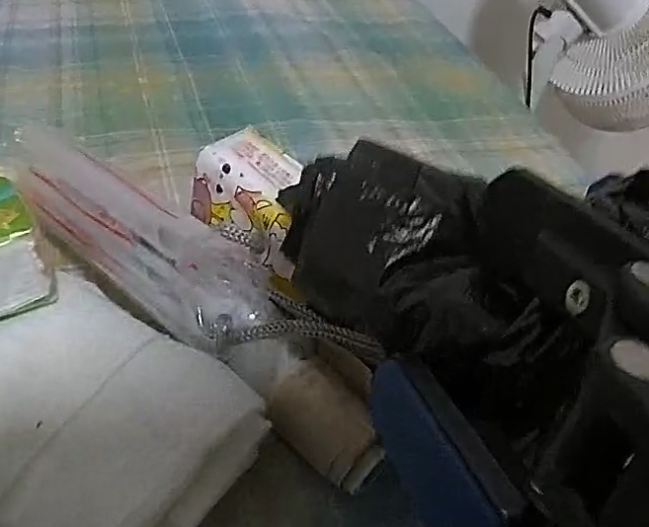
Question: How far off is pixel (637,55) from whoever took this picture?
a: 59.3 centimeters
b: 22.9 centimeters
c: 36.8 centimeters
d: 95.4 centimeters
Answer: a

Question: Range to pixel (464,30)?
a: 79.2 centimeters
b: 41.2 centimeters
Answer: a

Question: What depth does the camera see the folded white cloth at (111,434) at?
a: 13.5 centimeters
b: 9.3 centimeters
Answer: a

Question: If I drew a straight line from the folded white cloth at (111,434) to the table at (150,39), how long would it be?
a: 17.5 centimeters
b: 26.1 centimeters
Answer: b

Question: what is distance of pixel (597,323) to the camera
a: 17.7 centimeters
b: 35.3 centimeters
c: 8.9 centimeters
d: 70.4 centimeters
Answer: c

